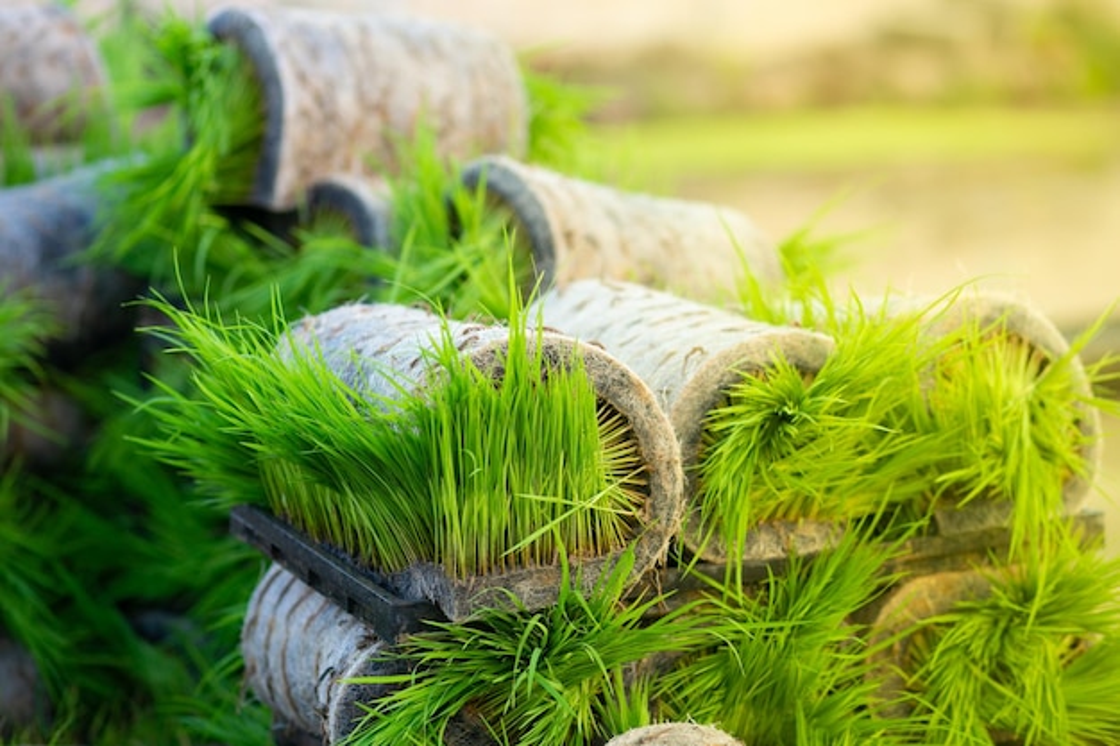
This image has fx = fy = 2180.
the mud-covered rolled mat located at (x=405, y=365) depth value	1.5m
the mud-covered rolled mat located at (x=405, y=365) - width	0.3m
